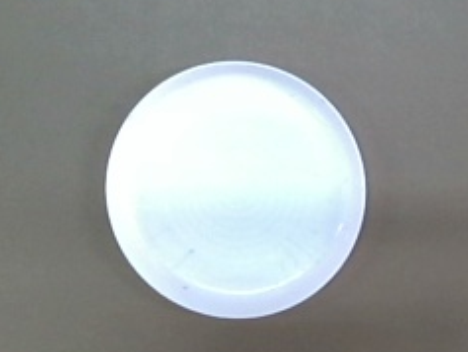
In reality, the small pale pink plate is 0.188m wide.
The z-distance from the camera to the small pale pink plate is 0.559m.
